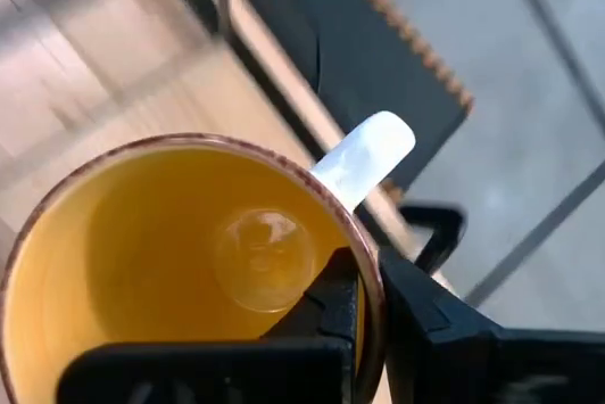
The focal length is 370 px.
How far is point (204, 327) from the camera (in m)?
0.13
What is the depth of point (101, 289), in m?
0.11
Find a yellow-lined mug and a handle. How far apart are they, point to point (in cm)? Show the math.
Yellow-lined mug: pixel (177, 241), depth ≈ 13.2 cm
Handle: pixel (438, 217), depth ≈ 36.4 cm
Offset in the image plane ≈ 16.2 cm
Depth offset = 36.4 − 13.2 = 23.2 cm
Total distance = √(offset in the image plane² + depth offset²) = √(16.2² + 23.2²) = 28.3 cm
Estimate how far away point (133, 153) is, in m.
0.09
